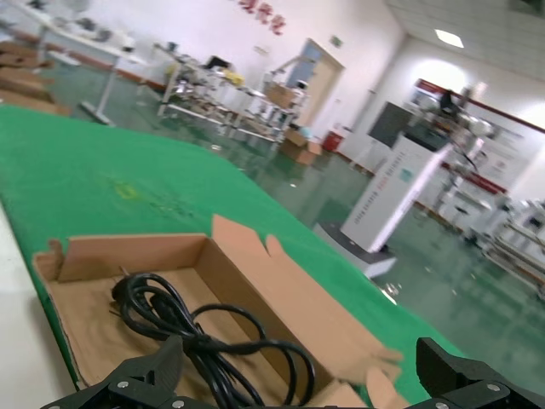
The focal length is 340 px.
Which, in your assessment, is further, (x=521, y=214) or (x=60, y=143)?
(x=521, y=214)

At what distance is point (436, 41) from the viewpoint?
6089 mm

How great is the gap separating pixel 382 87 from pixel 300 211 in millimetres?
4377

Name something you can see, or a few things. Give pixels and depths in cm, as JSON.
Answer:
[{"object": "ceiling lamp", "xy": [449, 37], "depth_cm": 584.7}]

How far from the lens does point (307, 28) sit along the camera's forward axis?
18.077 feet

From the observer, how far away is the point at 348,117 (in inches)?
268.63

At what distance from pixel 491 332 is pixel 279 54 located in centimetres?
481.1

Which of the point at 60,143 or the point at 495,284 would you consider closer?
the point at 60,143

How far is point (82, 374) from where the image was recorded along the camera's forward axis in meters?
0.226

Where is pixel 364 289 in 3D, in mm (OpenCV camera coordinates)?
(179, 165, 666)

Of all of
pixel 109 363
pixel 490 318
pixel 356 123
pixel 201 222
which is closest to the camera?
pixel 109 363

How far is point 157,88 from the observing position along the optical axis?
15.810 feet

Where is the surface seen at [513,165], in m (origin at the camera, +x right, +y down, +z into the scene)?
(3.975, -0.679, 5.495)

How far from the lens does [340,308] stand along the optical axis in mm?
559

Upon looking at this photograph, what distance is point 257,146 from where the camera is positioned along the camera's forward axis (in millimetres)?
5136

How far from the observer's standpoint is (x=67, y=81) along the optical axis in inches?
144.69

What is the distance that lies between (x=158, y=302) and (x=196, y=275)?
0.117 meters

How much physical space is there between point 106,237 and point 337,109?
263.77 inches
